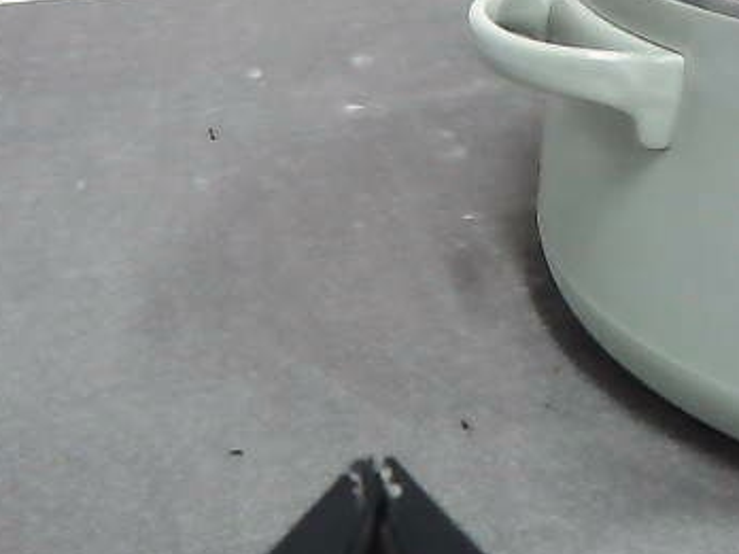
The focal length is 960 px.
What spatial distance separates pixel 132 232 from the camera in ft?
1.40

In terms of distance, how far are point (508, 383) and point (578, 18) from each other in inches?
4.77

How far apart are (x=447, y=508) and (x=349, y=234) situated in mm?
162

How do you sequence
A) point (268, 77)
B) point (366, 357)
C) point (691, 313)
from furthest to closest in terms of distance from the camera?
1. point (268, 77)
2. point (366, 357)
3. point (691, 313)

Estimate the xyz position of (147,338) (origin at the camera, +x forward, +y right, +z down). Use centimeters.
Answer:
(35.8, -8.2, 2.3)

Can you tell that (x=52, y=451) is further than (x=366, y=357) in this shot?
No

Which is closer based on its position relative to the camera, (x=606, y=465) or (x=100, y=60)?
(x=606, y=465)

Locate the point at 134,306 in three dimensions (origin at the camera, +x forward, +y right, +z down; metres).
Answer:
(0.376, -0.092, 0.012)

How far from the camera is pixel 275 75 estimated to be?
1.884ft

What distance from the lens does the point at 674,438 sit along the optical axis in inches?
11.75

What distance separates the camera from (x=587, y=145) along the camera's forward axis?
287 mm

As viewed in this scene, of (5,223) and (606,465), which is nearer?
(606,465)

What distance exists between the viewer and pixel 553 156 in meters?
0.32

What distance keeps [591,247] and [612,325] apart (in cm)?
2.6

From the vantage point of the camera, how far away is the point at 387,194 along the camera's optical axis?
444 millimetres

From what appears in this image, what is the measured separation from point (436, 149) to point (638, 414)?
209 millimetres

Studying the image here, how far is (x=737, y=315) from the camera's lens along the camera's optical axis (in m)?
0.26

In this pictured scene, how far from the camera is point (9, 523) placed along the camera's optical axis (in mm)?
284

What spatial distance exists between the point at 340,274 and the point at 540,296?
8.0 cm

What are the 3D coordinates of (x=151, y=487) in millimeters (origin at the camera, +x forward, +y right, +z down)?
(294, -66, 64)

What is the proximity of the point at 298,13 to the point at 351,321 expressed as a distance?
1.208 ft

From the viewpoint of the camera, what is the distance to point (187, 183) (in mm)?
462

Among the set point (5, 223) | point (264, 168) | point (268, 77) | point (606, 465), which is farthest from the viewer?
point (268, 77)
